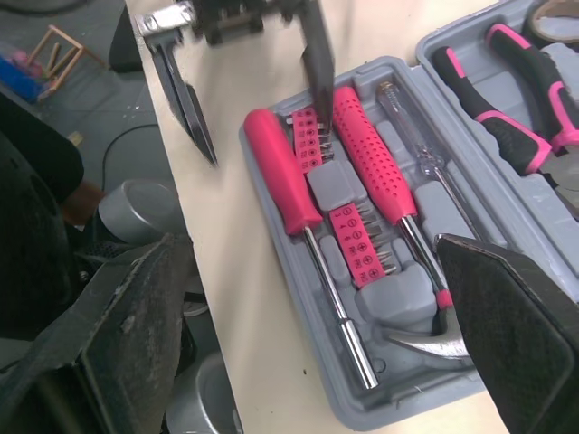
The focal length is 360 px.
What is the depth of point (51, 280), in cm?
31.7
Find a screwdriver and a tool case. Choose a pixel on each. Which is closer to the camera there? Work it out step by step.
Screwdriver: at (270, 145), depth ≈ 22.3 cm
Tool case: at (519, 212), depth ≈ 17.7 cm
Comparison: 17.7 < 22.3
Closer to the camera: tool case
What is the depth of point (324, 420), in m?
0.175
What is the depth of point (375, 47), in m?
0.262
